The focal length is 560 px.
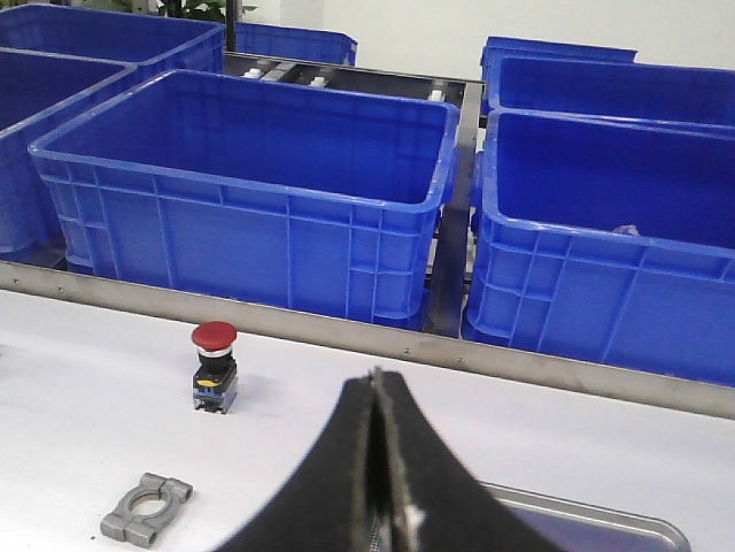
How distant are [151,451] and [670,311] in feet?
1.539

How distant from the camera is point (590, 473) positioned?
0.478m

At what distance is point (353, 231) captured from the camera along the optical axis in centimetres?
54.7

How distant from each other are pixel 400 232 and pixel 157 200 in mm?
249

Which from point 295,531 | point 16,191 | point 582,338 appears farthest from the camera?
point 16,191

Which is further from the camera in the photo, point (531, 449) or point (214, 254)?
point (214, 254)

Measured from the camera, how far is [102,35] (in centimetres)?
114.3

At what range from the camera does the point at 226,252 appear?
0.600m

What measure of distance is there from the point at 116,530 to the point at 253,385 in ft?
0.603

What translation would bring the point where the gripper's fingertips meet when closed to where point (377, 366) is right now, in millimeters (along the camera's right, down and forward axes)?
(11, 75, 468)

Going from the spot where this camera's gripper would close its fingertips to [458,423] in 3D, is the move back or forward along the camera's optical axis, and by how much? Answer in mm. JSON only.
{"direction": "forward", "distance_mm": 403}

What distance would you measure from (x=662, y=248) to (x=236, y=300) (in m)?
0.426

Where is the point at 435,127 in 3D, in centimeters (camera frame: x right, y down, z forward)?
(9.9, -18.7, 78.3)

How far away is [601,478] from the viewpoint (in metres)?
0.473

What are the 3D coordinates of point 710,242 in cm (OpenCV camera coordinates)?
(46.8, -2.8, 77.2)

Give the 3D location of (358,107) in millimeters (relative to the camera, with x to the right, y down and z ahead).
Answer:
(-7, -217, 793)

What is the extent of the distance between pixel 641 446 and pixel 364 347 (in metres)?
0.277

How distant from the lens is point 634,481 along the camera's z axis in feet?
1.555

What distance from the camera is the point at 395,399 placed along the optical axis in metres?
0.099

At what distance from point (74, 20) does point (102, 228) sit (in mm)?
757

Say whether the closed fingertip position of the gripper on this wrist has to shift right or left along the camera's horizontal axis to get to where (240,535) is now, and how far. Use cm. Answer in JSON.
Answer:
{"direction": "left", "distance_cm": 1.7}

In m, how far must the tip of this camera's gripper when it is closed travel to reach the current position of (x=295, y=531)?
0.053

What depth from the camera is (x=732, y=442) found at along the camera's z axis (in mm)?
525

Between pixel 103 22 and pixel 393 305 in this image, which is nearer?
pixel 393 305

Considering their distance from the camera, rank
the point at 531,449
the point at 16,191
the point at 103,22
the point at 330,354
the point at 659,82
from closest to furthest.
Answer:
the point at 531,449 → the point at 330,354 → the point at 16,191 → the point at 659,82 → the point at 103,22

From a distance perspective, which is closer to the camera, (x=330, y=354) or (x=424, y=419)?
(x=424, y=419)

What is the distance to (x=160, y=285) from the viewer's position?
2.123ft
